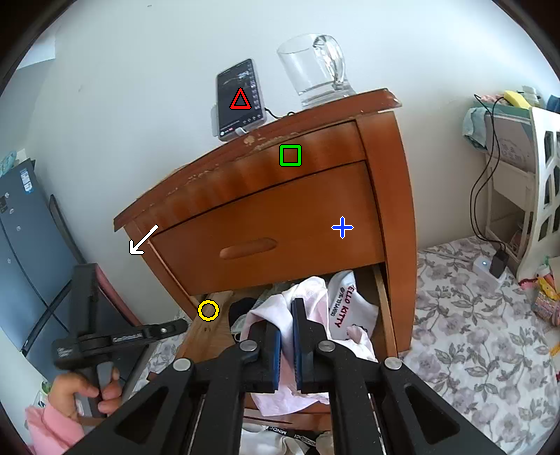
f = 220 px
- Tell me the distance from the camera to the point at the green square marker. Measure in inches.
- 8.8 in
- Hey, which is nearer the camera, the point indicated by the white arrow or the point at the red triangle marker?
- the point at the red triangle marker
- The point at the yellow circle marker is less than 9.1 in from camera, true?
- no
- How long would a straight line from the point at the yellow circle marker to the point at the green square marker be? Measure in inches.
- 14.3 in
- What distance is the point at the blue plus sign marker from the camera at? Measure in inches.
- 10.5 in
